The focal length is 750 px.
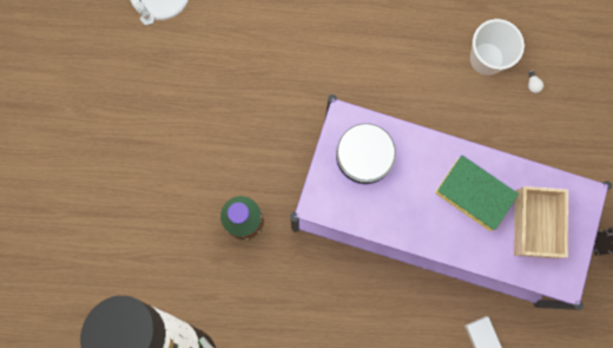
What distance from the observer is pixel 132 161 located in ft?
4.225

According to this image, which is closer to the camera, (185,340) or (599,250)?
(185,340)

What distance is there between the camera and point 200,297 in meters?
1.253

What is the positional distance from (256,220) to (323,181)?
139 millimetres

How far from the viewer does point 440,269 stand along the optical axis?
4.093ft

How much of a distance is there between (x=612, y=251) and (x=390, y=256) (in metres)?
0.360

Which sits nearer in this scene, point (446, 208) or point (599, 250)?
point (446, 208)

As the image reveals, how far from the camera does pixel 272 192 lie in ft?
4.203

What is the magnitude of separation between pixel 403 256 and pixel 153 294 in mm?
416

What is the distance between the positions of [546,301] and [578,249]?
0.150 metres

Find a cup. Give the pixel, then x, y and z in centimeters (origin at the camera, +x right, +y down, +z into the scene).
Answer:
(495, 47), at (33.8, -22.6, 132.1)

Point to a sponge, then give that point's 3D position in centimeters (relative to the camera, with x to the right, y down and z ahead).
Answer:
(476, 194), at (24.2, 2.9, 105.7)

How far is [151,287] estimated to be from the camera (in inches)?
49.41

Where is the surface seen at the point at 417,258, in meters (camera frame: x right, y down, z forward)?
(0.187, 0.142, 1.250)

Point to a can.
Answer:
(366, 153)

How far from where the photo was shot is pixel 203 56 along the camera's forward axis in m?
1.318

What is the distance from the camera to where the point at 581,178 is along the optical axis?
3.584ft

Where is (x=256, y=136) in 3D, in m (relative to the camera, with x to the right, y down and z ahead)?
(-0.085, -0.065, 1.296)

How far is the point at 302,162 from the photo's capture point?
1.290m

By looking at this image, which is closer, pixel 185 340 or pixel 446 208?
pixel 185 340
